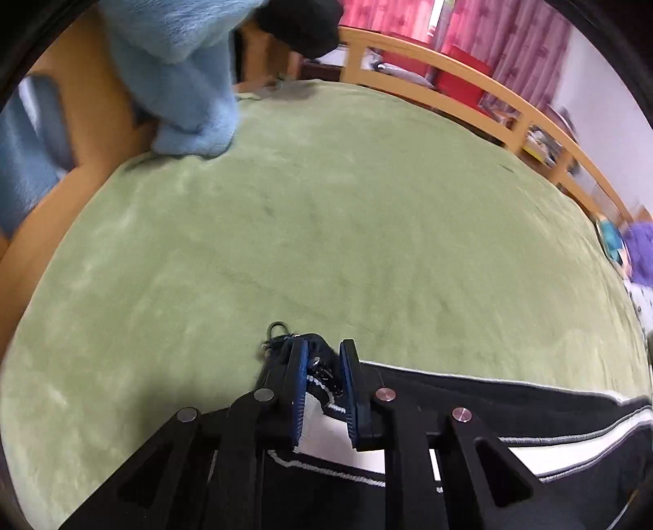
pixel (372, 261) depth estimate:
9 in
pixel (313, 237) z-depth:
9 in
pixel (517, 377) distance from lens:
7 in
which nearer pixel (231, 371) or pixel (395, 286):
Pixel (231, 371)
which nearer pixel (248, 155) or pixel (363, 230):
Pixel (363, 230)
